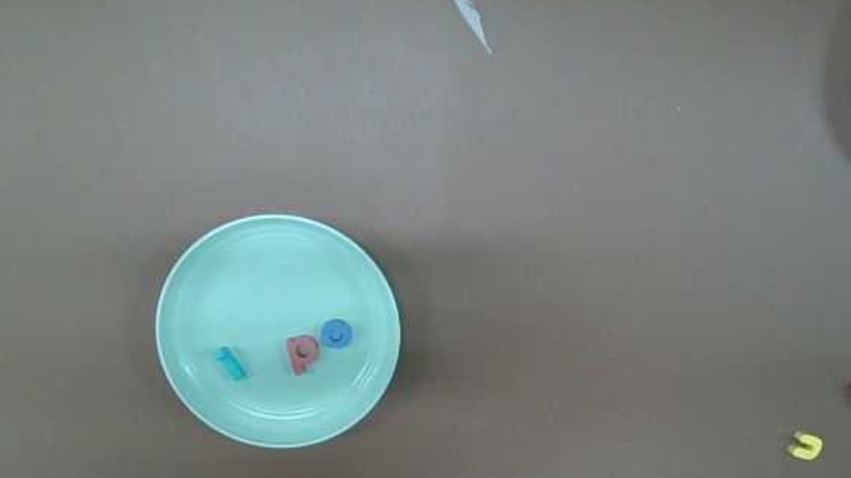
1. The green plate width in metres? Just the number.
0.199
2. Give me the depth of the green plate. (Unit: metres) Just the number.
0.492
